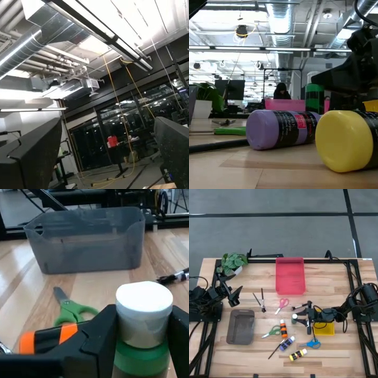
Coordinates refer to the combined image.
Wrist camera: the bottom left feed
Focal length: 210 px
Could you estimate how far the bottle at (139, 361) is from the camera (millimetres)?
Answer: 89 millimetres
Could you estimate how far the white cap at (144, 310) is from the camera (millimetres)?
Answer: 83 millimetres
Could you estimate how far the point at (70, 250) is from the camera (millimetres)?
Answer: 341 millimetres
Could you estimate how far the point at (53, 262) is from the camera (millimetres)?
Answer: 354 millimetres
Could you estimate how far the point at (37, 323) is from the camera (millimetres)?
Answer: 256 millimetres
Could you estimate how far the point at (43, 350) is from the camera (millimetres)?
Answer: 182 millimetres
